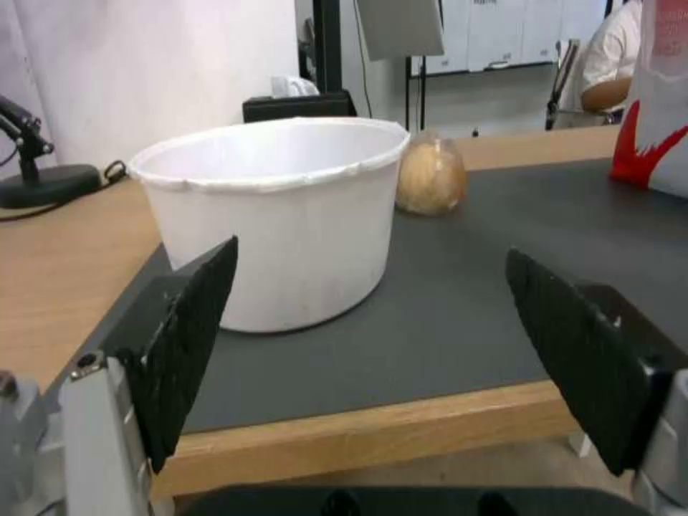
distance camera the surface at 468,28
284.8 cm.
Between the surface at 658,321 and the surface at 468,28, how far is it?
307.1 cm.
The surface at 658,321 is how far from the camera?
26.4 cm.
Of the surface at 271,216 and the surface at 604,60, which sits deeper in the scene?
The surface at 604,60.
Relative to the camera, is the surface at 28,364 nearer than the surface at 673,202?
Yes.
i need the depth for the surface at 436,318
28.1 cm.
